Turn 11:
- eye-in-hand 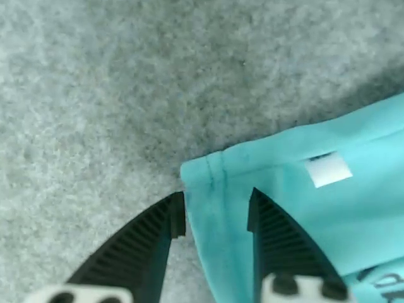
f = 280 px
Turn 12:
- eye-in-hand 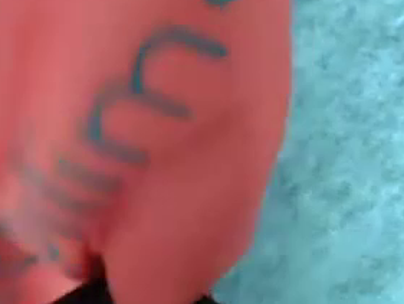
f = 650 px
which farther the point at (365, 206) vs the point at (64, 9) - The point at (365, 206)
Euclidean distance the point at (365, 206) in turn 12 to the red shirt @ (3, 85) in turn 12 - 7.6 cm
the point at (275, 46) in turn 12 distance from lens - 10.9 cm
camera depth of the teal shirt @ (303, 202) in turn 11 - 12.6 cm
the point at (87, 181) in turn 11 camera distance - 13.9 cm
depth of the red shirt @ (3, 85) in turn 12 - 11.2 cm
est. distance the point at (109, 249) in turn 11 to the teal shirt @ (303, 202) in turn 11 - 8.2 cm
